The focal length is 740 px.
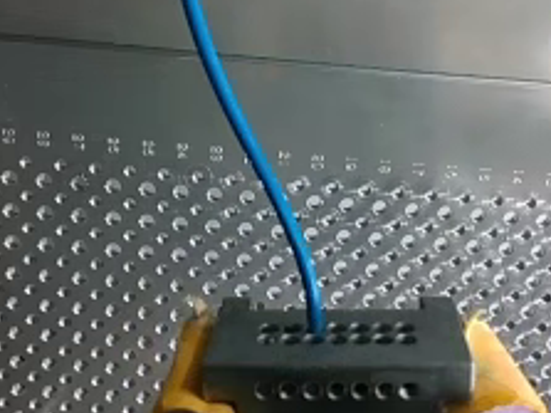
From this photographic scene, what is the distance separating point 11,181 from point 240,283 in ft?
0.486

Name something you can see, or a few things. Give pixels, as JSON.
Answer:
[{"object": "connector", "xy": [337, 359]}]

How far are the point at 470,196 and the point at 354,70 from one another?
0.102 m

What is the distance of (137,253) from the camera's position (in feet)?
1.514

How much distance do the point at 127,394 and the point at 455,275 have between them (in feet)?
0.740

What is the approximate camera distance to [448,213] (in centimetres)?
44.7

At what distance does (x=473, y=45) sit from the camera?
16.41 inches

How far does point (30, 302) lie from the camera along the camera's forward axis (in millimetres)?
473

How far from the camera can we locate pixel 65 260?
1.535ft

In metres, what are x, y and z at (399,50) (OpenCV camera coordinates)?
(0.070, -0.088, 0.420)

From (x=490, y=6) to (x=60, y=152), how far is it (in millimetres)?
259

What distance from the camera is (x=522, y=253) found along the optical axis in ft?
1.468

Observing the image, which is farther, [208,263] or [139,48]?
[208,263]

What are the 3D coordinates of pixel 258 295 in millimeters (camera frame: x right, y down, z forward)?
(-11, 56, 464)

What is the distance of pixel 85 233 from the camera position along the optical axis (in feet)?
1.507

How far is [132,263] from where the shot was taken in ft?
1.521

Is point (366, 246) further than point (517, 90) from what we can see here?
Yes

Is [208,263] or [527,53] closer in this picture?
[527,53]
